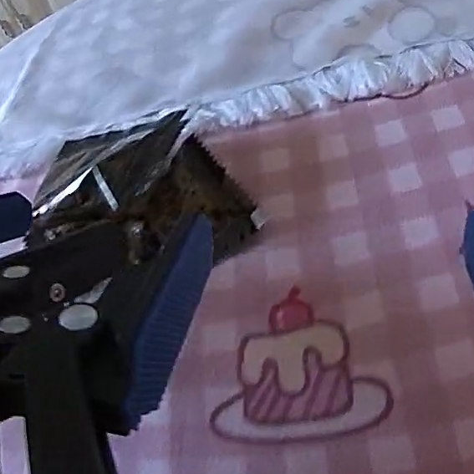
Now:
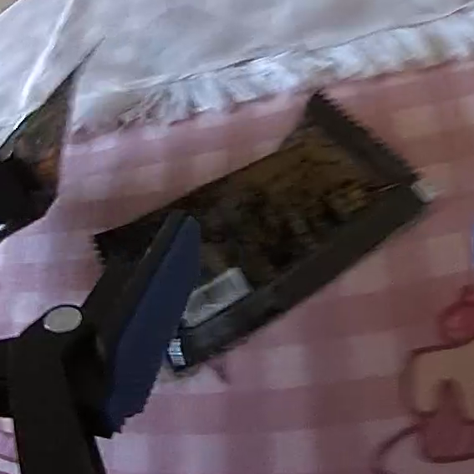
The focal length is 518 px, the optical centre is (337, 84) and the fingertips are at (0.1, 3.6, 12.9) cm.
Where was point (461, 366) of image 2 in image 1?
[281, 350]
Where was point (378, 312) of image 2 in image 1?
[225, 306]
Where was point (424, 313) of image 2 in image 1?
[260, 308]
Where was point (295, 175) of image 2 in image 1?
[168, 201]
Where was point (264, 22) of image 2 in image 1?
[175, 81]
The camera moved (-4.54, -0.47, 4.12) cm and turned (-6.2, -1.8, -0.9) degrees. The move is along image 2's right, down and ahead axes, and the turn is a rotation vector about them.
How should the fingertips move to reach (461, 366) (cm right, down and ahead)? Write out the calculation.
Same point in image 1: (281, 350)
Lens distortion: too large to triangulate
Depth ≈ 11.5 cm
Right of the camera ≈ 3.2 cm
Down from the camera ≈ 7.2 cm
Offset = (right, down, depth) - fingertips = (3.2, 7.2, 11.5) - (0.1, 3.6, 12.9) = (3.1, 3.6, -1.4) cm
Between the fingers? no
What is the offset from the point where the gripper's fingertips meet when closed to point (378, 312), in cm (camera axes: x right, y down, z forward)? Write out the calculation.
Same point in image 1: (225, 306)
Lens distortion: too large to triangulate
Depth ≈ 13.0 cm
Right of the camera ≈ 1.1 cm
Down from the camera ≈ 6.1 cm
Offset = (right, down, depth) - fingertips = (1.1, 6.1, 13.0) - (0.1, 3.6, 12.9) = (1.0, 2.5, 0.1) cm
Between the fingers? no
